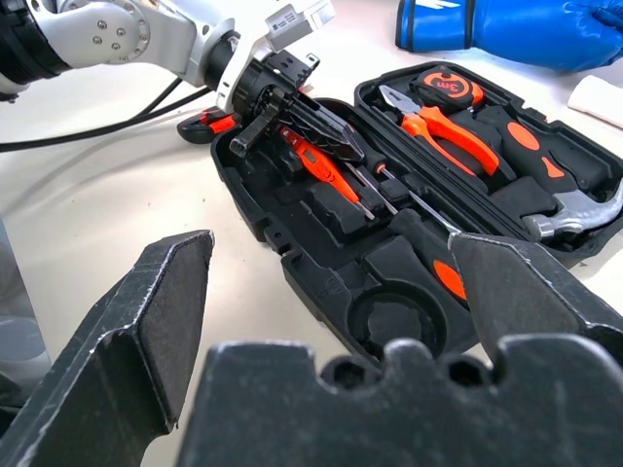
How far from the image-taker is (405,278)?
236 millimetres

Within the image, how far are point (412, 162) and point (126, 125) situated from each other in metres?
0.26

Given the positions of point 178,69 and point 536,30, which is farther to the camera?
point 536,30

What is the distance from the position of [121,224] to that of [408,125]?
0.24 meters

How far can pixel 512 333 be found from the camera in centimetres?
7.3

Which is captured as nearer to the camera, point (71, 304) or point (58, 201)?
point (71, 304)

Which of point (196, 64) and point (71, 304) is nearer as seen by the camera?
point (71, 304)

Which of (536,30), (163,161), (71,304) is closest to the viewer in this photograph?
(71,304)

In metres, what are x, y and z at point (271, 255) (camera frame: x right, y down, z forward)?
(-0.025, 0.017, 0.271)

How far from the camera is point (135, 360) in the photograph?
0.06 metres

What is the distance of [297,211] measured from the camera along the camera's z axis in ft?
0.94

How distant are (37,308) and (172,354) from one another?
8.70 inches

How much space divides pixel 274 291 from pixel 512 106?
0.926 feet

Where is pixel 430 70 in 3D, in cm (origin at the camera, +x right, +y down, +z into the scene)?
(12.5, -16.4, 38.8)

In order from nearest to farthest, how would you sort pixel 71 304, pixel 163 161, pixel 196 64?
1. pixel 71 304
2. pixel 196 64
3. pixel 163 161

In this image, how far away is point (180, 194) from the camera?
30.6 cm

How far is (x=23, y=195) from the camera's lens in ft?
0.99

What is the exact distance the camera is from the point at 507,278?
0.247 ft

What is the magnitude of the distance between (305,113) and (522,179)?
0.17m

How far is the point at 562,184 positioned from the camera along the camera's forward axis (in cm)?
29.1

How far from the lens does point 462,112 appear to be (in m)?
0.35

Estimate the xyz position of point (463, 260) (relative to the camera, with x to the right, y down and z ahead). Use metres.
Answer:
(0.039, 0.007, 0.095)

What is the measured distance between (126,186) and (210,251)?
0.24 metres
